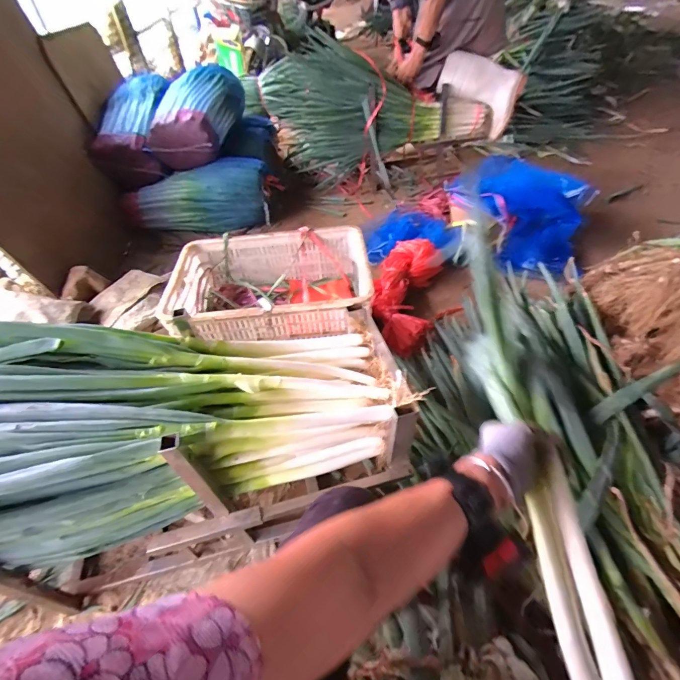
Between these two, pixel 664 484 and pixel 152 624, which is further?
pixel 664 484

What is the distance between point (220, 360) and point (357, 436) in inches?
11.29

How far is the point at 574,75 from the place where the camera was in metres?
2.123

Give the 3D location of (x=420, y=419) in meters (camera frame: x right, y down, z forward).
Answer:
(0.212, 0.211, 1.003)

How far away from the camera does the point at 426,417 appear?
1004mm

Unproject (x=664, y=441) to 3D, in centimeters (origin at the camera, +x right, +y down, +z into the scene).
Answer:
(67.4, 21.0, 78.6)

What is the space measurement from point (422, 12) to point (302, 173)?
0.845 metres

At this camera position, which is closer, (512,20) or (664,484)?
(664,484)

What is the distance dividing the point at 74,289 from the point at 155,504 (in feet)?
2.889

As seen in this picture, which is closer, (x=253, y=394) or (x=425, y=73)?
(x=253, y=394)

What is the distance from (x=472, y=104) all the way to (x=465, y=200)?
618 millimetres

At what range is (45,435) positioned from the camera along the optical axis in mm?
525

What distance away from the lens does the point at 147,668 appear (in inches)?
6.54

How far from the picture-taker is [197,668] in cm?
17.7

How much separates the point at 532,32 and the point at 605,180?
0.998 meters

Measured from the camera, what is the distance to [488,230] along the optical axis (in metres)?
1.351

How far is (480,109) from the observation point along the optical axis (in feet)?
5.561

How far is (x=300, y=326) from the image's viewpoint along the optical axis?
944mm

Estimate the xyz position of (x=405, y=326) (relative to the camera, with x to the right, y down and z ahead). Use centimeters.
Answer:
(19.5, -4.1, 112.7)

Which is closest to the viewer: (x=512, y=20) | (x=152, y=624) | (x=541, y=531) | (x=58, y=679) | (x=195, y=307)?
(x=58, y=679)

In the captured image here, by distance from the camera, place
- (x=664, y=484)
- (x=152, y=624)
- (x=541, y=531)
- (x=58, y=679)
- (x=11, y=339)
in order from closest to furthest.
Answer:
(x=58, y=679) < (x=152, y=624) < (x=541, y=531) < (x=11, y=339) < (x=664, y=484)

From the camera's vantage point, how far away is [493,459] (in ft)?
1.294

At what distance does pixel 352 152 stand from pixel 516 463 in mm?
1696
